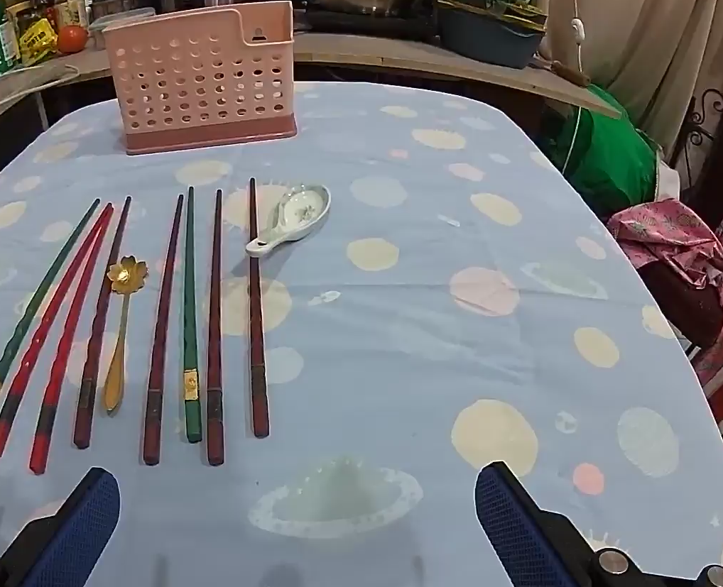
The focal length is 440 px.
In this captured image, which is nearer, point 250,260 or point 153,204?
point 250,260

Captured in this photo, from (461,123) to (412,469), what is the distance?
46.2 centimetres

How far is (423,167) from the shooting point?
0.41m

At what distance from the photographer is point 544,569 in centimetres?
7.0

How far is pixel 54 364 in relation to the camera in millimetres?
207

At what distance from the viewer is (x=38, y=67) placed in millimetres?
572

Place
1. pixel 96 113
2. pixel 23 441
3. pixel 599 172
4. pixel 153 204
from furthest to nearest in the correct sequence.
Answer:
pixel 599 172, pixel 96 113, pixel 153 204, pixel 23 441

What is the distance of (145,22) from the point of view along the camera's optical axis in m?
0.32

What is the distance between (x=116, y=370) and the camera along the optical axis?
0.21 m

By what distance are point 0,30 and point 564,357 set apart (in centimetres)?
108.0

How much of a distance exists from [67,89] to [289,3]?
2.128 ft

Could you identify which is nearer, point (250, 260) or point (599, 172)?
point (250, 260)

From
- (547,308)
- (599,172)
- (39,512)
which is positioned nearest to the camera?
(39,512)

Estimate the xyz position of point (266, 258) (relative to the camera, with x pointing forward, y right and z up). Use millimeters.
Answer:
(289, -63, 24)

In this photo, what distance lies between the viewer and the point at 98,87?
0.64 meters

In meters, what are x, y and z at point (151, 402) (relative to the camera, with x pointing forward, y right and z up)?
(0.196, -0.104, -0.053)

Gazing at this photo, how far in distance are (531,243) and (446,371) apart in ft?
0.52

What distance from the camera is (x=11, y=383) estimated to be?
0.19m

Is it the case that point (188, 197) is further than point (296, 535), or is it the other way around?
point (188, 197)

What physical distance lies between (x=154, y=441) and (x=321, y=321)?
0.12m

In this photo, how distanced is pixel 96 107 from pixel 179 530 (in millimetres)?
644

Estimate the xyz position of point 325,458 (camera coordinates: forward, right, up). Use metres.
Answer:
(0.190, -0.015, -0.075)

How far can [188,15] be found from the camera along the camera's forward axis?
324 mm
